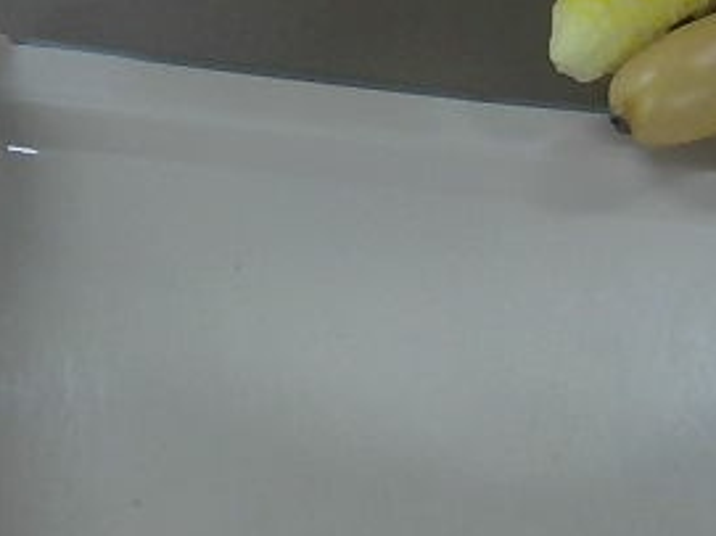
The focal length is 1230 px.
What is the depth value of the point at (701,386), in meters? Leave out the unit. 0.226
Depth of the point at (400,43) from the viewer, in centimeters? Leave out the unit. 27.4
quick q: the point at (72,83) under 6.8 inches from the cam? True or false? False.
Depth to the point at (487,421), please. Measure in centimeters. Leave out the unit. 22.5
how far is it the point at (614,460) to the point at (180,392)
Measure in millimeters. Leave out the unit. 81
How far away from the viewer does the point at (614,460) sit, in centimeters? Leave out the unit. 22.0
